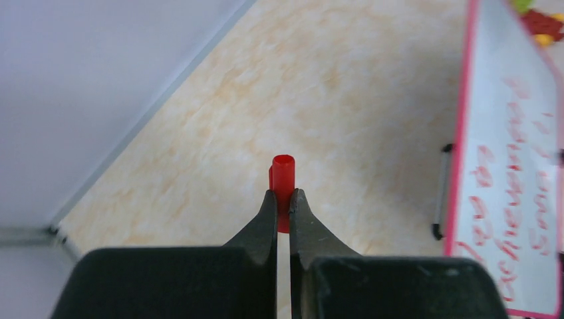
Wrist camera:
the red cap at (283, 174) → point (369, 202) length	0.37 m
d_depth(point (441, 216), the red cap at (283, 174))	0.31 m
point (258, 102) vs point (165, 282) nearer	Point (165, 282)
